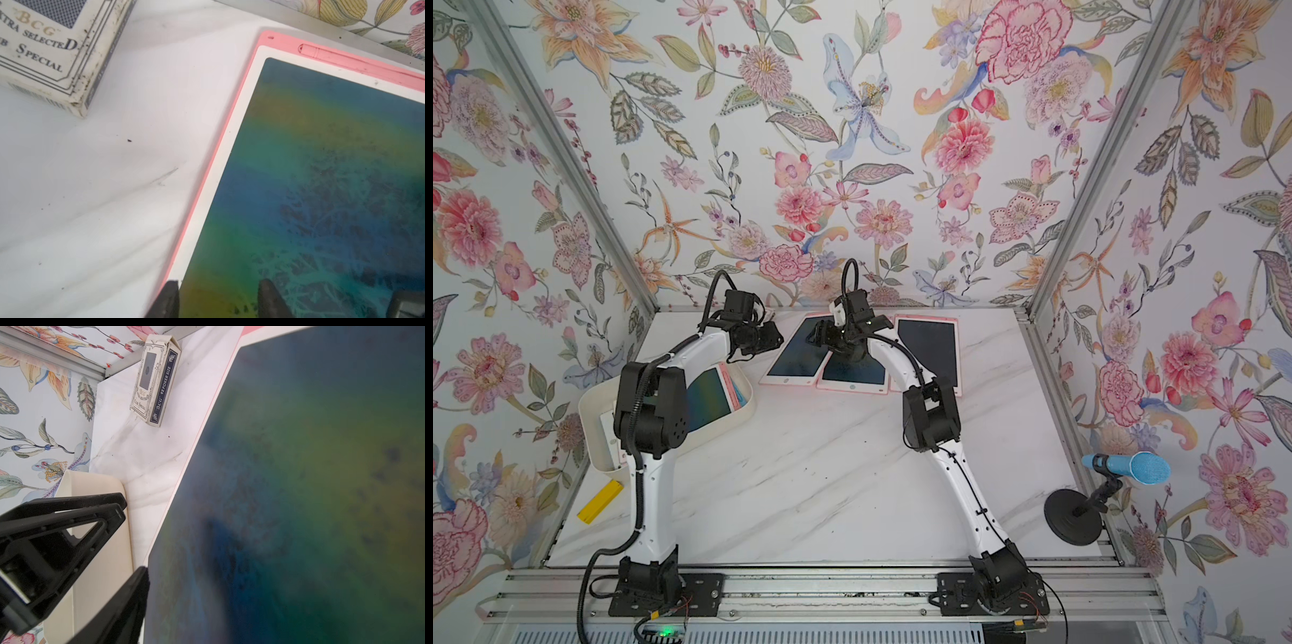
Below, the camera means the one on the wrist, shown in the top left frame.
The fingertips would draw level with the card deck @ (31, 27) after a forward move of 7.0 cm.
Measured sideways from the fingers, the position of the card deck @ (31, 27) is 9.3 cm left.
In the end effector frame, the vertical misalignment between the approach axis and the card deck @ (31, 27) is 9.0 cm up.
